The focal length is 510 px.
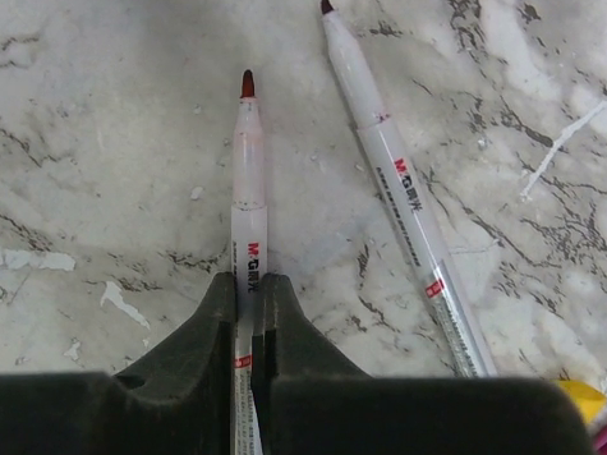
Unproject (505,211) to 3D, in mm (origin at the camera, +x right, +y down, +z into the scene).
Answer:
(57, -5, 144)

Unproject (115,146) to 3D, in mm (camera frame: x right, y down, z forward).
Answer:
(-53, -23, 139)

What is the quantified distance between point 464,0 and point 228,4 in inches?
2.34

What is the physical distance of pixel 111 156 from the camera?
0.460 feet

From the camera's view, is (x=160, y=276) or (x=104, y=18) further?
(x=160, y=276)

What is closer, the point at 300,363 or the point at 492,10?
the point at 300,363

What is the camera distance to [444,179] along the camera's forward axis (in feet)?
0.465

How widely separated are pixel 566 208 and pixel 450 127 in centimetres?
4.1

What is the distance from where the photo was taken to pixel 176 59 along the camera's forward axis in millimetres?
132

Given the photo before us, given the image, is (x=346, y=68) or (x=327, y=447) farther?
(x=346, y=68)

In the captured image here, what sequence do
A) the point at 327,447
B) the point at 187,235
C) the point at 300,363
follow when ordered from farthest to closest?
the point at 187,235 > the point at 300,363 > the point at 327,447

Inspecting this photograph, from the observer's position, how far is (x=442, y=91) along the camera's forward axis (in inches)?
5.27

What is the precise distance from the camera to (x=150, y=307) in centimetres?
15.6

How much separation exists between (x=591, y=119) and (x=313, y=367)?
10.6 centimetres

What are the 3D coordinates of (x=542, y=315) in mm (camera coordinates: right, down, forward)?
(72, 26, 155)

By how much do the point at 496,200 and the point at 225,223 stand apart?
0.077 m

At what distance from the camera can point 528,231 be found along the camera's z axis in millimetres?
146

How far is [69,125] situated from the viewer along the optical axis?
0.451 ft

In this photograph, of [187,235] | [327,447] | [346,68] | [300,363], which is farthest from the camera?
[187,235]

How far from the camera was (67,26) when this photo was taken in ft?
0.423

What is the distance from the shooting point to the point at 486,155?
13.9 cm

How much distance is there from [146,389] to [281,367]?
0.071 ft

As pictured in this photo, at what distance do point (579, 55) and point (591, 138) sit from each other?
0.022 m
